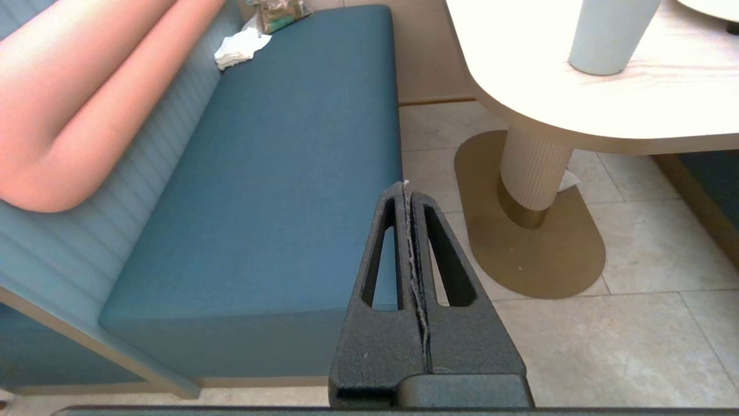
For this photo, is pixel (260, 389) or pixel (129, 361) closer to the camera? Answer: pixel (129, 361)
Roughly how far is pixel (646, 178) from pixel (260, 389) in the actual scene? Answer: about 56.0 inches
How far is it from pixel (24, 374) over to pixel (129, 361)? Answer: about 14.3 inches
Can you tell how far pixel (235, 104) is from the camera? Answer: about 37.9 inches
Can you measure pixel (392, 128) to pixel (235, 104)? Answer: about 16.8 inches
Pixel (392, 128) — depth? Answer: about 32.2 inches
